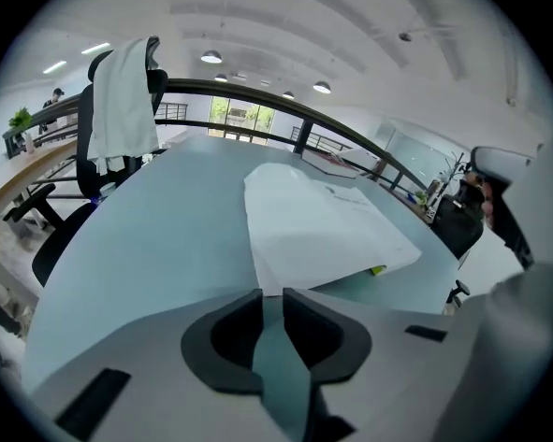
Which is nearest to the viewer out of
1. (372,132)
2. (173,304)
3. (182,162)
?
(173,304)

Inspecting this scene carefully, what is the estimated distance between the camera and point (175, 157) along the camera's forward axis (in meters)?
0.311

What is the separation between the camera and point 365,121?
347.2 centimetres

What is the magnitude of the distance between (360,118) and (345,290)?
552.8cm

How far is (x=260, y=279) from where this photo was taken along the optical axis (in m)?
0.136

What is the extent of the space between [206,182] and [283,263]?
215 millimetres

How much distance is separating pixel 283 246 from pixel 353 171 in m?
0.646

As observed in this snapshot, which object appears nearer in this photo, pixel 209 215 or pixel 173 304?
pixel 173 304

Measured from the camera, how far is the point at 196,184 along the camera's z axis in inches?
9.46

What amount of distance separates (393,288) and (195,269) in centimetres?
28.6

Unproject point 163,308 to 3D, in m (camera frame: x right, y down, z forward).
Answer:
(-0.095, 0.074, 0.087)

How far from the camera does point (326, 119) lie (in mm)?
743

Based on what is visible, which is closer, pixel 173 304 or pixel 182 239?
pixel 173 304

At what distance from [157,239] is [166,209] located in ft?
0.189

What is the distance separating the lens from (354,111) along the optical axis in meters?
3.721

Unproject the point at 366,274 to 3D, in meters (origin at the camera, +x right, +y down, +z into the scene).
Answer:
(0.139, 0.082, 0.189)

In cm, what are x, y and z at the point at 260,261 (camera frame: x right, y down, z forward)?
(-1.8, 4.5, 15.3)

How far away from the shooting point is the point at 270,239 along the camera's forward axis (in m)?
0.180

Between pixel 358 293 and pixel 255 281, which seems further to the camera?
pixel 358 293

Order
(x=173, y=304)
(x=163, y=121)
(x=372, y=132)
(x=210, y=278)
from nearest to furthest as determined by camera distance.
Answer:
1. (x=173, y=304)
2. (x=210, y=278)
3. (x=163, y=121)
4. (x=372, y=132)

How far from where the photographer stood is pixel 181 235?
5.93 inches

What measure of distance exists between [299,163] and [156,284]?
0.589m

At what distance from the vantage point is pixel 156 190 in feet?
0.644
